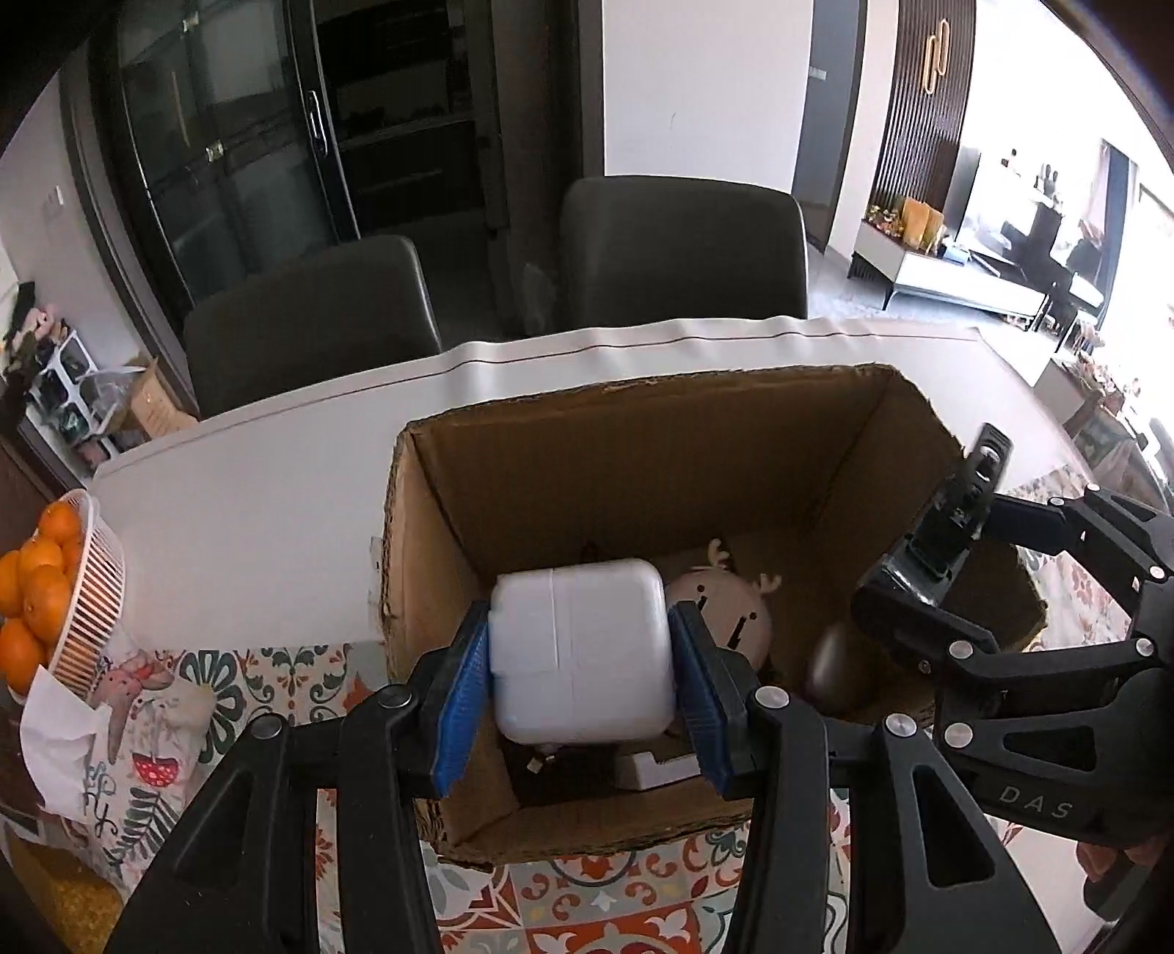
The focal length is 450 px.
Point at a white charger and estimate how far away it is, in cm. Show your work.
Position in the image: (580, 654)
Edge pixels: (490, 663), (670, 646)
Size in pixels = √((670 − 490)² + (663 − 646)²) = 181 px
Actual size ≈ 4.2 cm
Distance from the camera = focal length × actual size / size in pixels = 450 × 4.2 / 181 = 10.4 cm
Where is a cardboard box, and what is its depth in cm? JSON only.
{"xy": [808, 468], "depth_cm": 24.3}
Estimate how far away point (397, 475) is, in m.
0.150
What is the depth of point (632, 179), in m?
0.518
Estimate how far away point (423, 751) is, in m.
0.066
